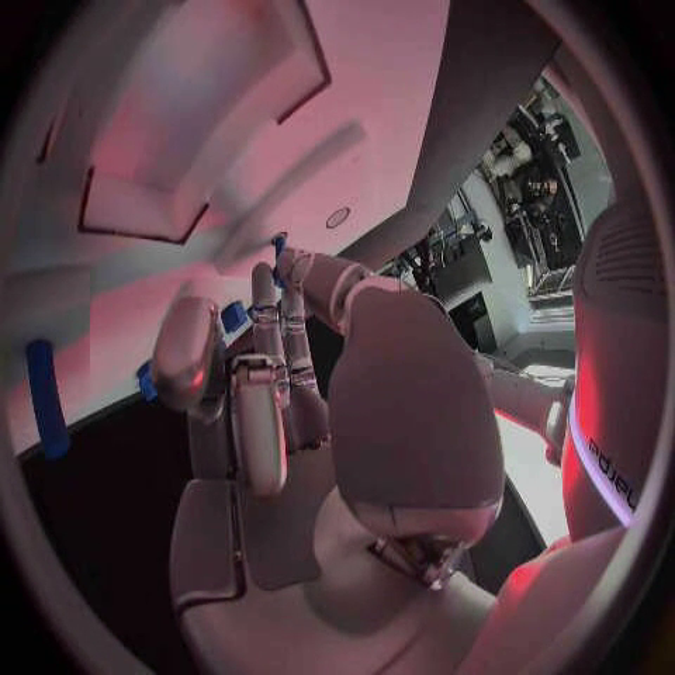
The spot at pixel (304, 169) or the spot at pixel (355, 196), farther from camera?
The spot at pixel (355, 196).

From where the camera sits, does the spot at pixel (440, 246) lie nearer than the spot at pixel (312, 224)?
No.

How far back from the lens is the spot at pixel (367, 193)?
0.138 m.

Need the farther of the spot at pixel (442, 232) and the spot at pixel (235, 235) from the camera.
The spot at pixel (442, 232).

